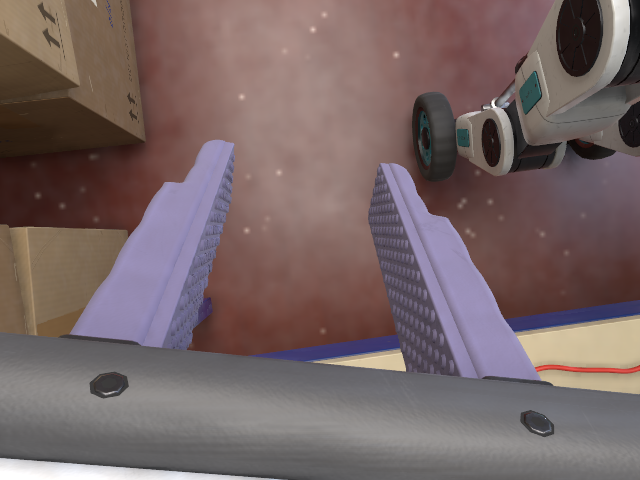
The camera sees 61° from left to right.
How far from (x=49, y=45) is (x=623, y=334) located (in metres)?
0.858

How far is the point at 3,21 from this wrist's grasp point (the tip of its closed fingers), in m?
0.675

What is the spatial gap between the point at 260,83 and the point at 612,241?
999mm

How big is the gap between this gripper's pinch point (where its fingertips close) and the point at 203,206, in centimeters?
6.6

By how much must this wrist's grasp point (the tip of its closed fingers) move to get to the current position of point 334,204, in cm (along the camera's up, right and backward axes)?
(6.9, 4.3, -117.9)

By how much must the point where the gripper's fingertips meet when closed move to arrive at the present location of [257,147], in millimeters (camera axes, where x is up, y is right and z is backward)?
(214, -153, -1171)

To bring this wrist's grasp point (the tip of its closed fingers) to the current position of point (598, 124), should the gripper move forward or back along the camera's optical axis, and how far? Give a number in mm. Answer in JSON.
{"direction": "forward", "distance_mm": 541}

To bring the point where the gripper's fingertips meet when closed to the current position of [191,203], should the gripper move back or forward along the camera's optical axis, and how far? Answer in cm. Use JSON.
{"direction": "back", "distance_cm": 6.2}

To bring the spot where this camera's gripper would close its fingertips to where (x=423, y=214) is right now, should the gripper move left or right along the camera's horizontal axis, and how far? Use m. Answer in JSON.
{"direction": "right", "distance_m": 0.038}

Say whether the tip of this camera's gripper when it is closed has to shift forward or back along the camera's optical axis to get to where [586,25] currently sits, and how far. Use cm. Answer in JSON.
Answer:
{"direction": "forward", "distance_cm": 39.5}

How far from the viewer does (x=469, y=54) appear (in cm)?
139.3

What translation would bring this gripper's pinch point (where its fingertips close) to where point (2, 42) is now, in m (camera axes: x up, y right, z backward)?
(0.234, -0.406, -0.494)

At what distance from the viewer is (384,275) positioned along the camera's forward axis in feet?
0.557

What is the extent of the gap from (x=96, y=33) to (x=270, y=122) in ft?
1.475

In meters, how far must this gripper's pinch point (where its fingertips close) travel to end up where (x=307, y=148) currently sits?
1.194

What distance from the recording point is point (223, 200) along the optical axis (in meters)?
0.181

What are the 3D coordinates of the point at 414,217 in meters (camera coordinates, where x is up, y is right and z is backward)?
(0.007, 0.028, -0.161)

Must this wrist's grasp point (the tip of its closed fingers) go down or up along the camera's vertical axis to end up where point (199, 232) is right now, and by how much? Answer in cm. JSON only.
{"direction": "down", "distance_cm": 2.0}

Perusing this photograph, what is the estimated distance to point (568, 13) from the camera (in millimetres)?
636

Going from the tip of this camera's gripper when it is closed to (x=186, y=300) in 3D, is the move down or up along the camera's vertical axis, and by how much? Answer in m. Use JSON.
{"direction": "down", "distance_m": 0.035}
